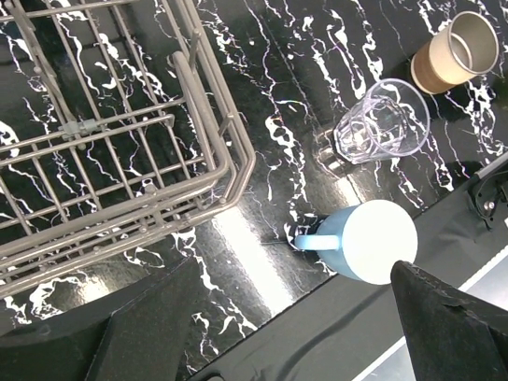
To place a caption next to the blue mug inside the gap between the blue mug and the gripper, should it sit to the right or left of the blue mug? Left.
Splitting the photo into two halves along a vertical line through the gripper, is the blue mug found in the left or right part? Right.
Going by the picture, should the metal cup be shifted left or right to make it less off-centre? Left.
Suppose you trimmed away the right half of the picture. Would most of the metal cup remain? No.
